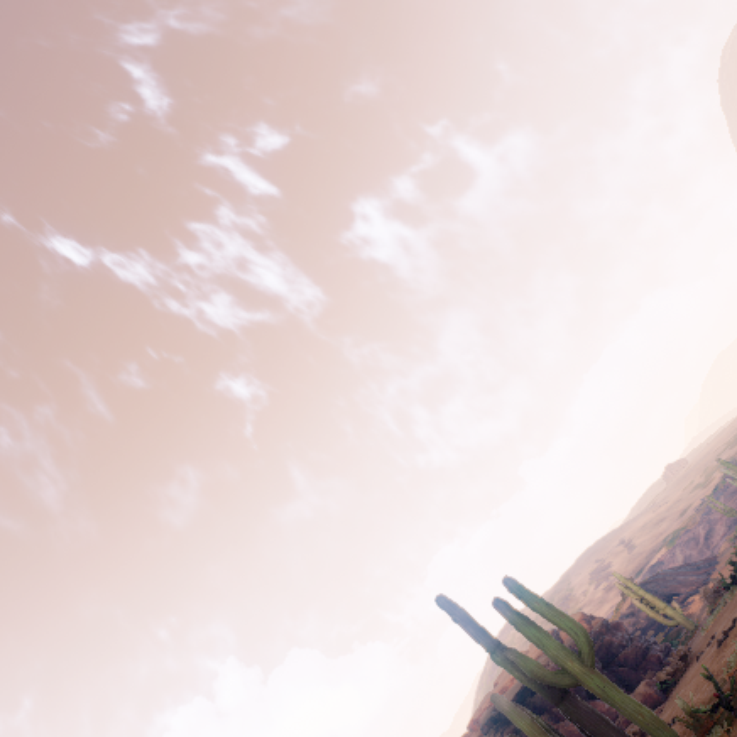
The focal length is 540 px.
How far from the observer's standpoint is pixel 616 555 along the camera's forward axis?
7008 cm

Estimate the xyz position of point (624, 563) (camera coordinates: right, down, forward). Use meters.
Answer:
(33.01, 25.34, 65.82)

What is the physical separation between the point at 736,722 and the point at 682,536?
59.7 meters

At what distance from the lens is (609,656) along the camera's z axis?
57.7 ft

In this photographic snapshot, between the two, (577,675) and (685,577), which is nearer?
(577,675)

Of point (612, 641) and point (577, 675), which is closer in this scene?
point (577, 675)

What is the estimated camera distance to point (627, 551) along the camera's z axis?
68.1m

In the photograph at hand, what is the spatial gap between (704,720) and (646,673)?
1168 centimetres

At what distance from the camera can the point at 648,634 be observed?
28.9 m

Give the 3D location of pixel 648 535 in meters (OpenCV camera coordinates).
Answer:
(36.96, 22.23, 67.83)

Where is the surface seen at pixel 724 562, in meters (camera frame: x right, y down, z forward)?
(21.90, 12.01, 31.32)

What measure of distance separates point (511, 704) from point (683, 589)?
29633mm

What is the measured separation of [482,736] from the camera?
1946 cm

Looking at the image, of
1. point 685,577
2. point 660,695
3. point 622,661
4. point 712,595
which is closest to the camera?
point 660,695

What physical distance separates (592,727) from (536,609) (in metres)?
1.62

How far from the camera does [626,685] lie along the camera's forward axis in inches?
644

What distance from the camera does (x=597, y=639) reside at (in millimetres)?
18211

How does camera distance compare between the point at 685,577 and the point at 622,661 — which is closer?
the point at 622,661

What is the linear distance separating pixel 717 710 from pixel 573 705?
195cm

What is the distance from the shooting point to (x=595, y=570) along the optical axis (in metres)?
70.5

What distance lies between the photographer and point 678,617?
20164 millimetres

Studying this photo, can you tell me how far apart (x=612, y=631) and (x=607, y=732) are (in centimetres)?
1452

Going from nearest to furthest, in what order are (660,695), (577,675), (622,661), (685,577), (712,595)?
(577,675)
(660,695)
(622,661)
(712,595)
(685,577)
